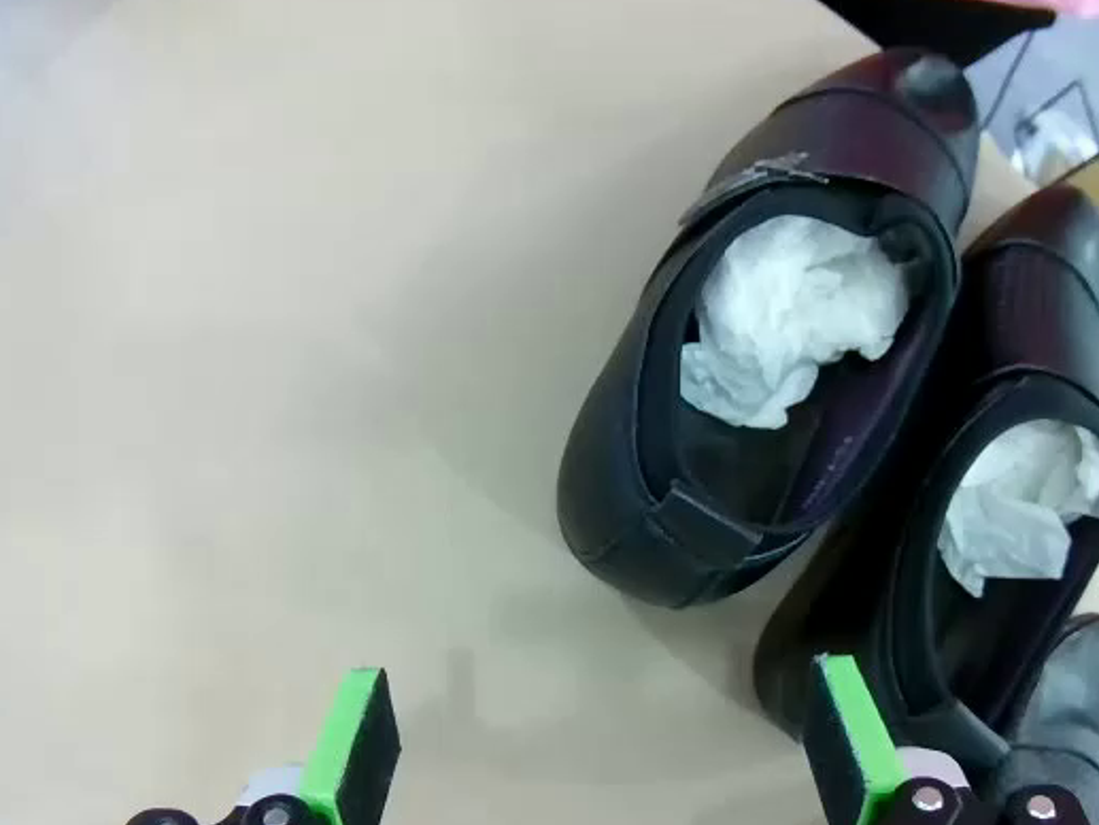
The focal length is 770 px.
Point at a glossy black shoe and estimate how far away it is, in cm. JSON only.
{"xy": [681, 507], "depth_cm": 18.4}
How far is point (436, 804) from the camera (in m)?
0.24
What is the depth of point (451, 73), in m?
0.28
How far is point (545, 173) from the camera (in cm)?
28.3
